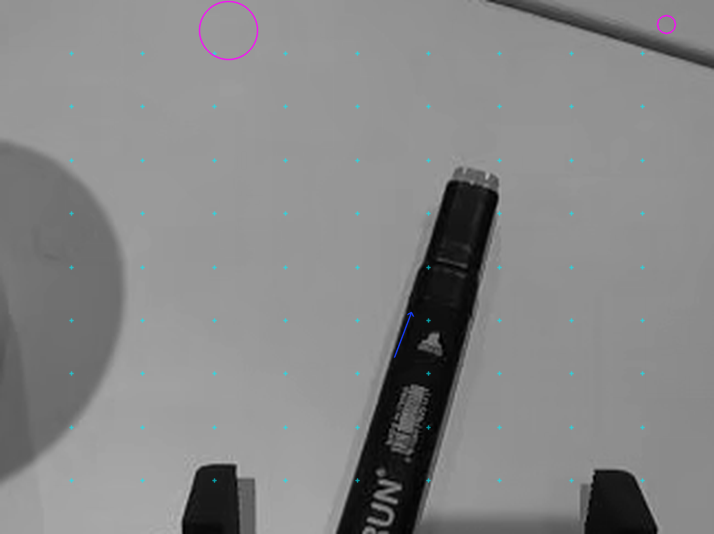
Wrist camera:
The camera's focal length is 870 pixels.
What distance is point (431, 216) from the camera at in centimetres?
The camera is 22.8 cm from point (431, 216).
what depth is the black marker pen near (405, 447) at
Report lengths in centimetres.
Maybe 18.5 cm.
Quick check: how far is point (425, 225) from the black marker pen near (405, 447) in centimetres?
Around 6.5 cm.
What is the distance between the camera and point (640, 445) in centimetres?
Point (640, 445) sits about 20.2 cm away.
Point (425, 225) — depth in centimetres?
The camera is 22.6 cm from point (425, 225).
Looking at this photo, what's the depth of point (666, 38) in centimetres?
Somewhere near 25.5 cm.
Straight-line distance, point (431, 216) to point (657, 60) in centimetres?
Straight line: 8.7 cm.
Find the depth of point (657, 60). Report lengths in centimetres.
About 25.2 cm from the camera.
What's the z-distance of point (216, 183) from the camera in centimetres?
Depth: 23.0 cm.
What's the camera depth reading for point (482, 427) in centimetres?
Looks like 20.3 cm.
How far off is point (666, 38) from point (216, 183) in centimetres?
Around 14.0 cm, point to point.
